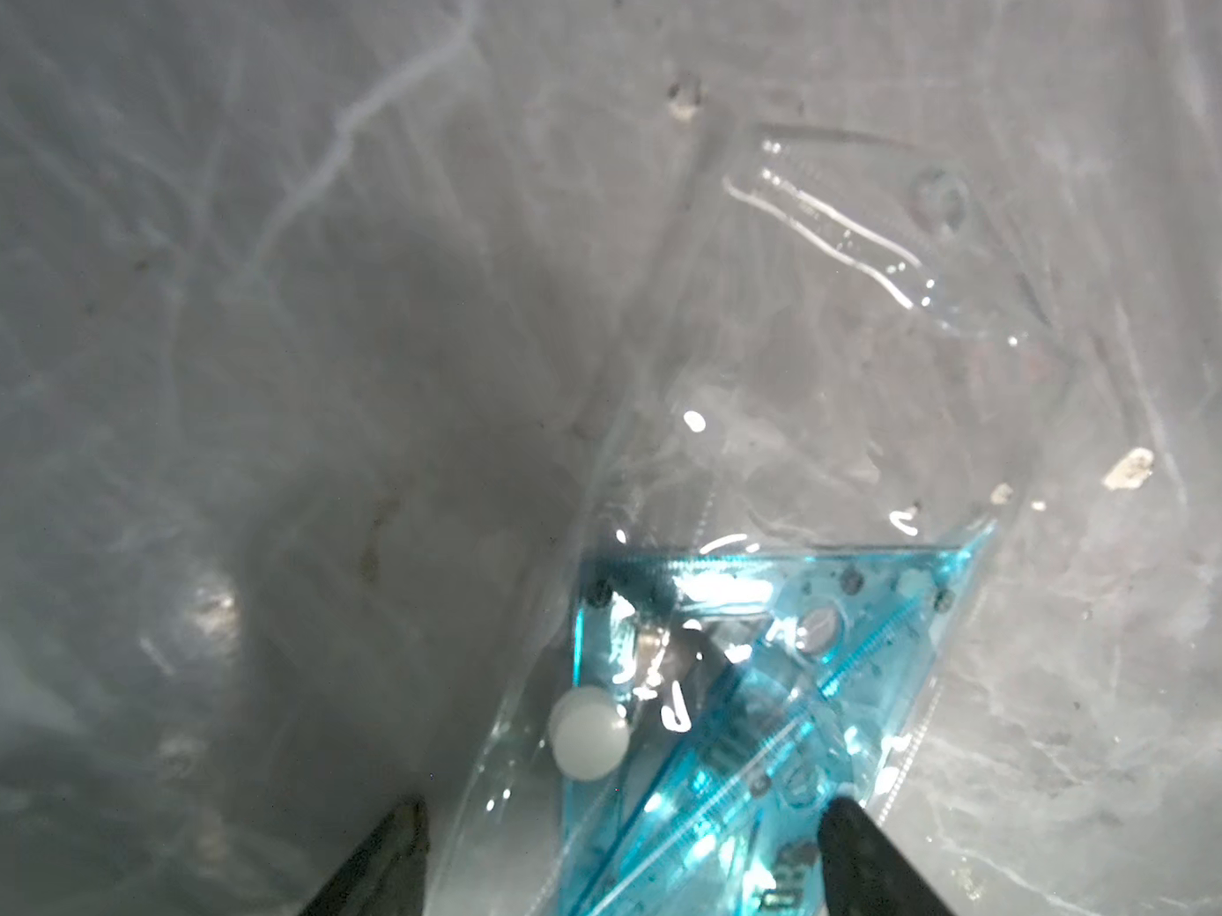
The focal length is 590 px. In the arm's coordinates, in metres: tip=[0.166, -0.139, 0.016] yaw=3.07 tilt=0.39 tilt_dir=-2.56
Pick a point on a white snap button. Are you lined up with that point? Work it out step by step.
White snap button: pixel (589, 733)
Spot straight below the gripper: (621, 790)
Gap right in the image ≈ -0.005 m
Gap up in the image ≈ 0.014 m
Image right, in the arm's axes = (cos(yaw), sin(yaw)) = (cos(3.07), sin(3.07)) = (-0.997, 0.072)
Image up, in the arm's axes = (-sin(yaw), cos(yaw)) = (-0.072, -0.997)
Move = gap right × image right + gap up × image up = -0.005 × (-0.997, 0.072) + 0.014 × (-0.072, -0.997) = (0.004, -0.014) m
New position = tip + move = (0.166, -0.139) + (0.004, -0.014) = (0.170, -0.153) m
Length of the move = √(0.004² + (-0.014)²) = 0.015 m
Lined up (within 0.02 m)? 0.015 < 0.02, so yes
